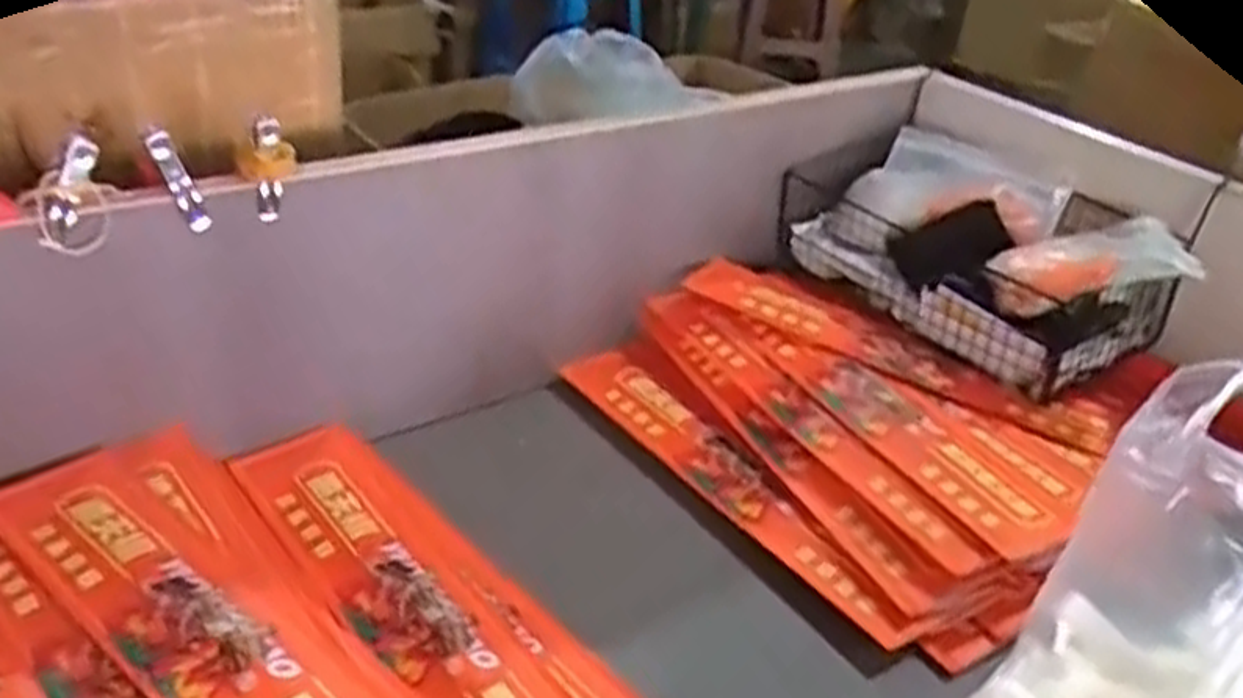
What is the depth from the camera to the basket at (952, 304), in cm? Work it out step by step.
Edge pixels: (854, 178), (1151, 344)
True span across the view ≈ 26.5 cm
Apparent span = √((1151 − 854)² + (344 − 178)²) = 340 px
Focal length ≈ 1130 px
Depth = focal length × true span / apparent span = 1130 × 26.5 / 340 = 88.1 cm
